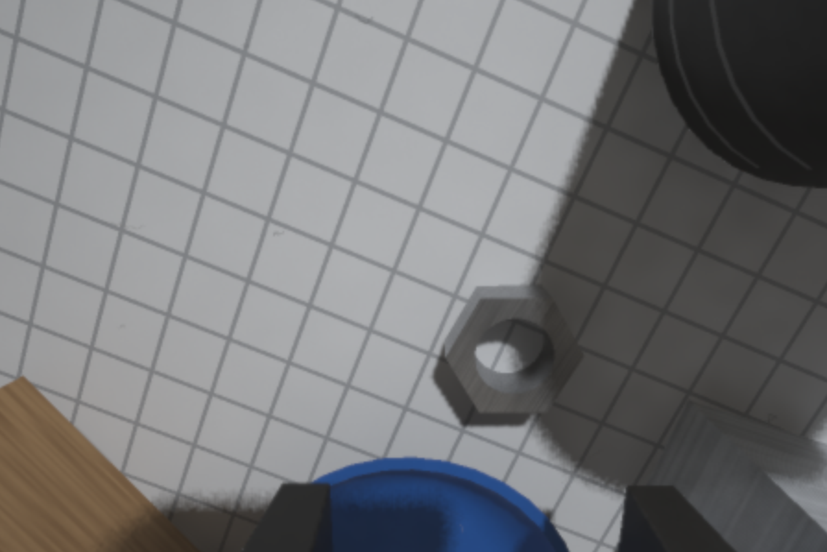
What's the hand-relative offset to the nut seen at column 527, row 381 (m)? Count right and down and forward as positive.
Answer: 0.015, -0.014, 0.039
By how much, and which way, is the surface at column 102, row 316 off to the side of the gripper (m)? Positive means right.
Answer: -0.085
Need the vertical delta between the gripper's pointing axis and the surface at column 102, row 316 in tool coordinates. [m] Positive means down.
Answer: -0.026
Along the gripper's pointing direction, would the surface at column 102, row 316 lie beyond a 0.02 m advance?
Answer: yes
